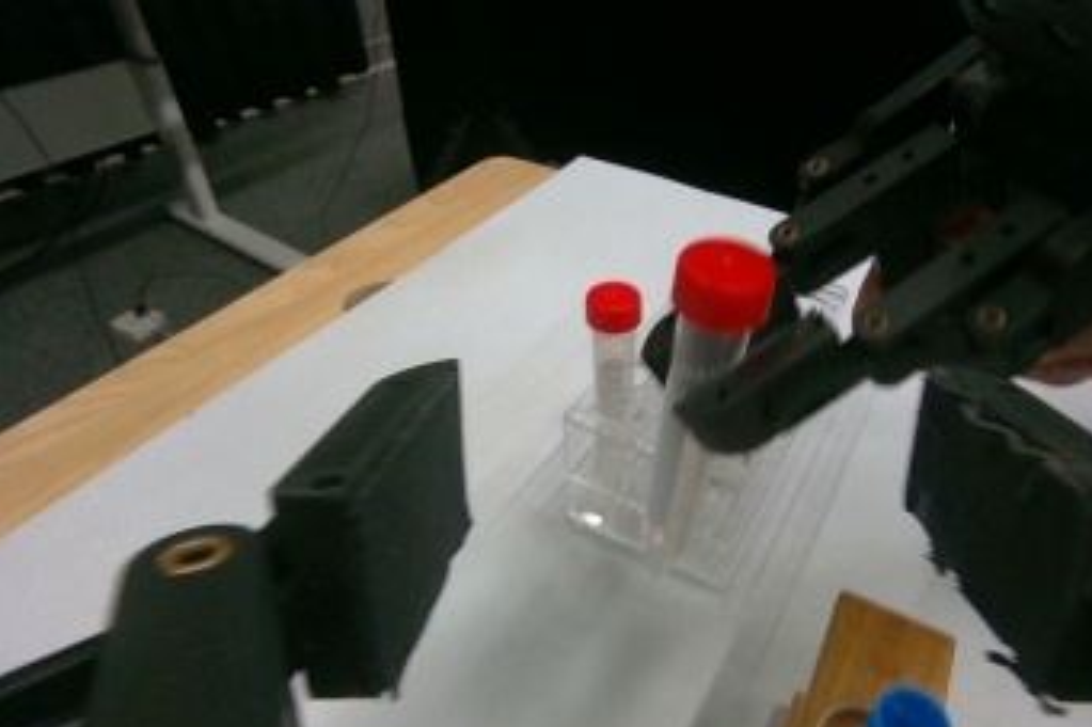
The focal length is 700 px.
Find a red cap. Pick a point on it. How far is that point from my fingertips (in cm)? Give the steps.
Where the fingertips would meet: pixel (683, 431), depth ≈ 11.4 cm
Red cap: pixel (725, 267), depth ≈ 14.6 cm
Ahead = object depth - fingertip depth = 14.6 - 11.4 = 3.2 cm
Right of the fingertips ≈ 1.1 cm
Down from the fingertips ≈ -3.2 cm
Distance = √(ahead² + right² + down²) = √(3.2² + 1.1² + (-3.2)²) = 4.7 cm
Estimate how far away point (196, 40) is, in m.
1.955
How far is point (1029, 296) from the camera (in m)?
0.139
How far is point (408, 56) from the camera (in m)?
1.433
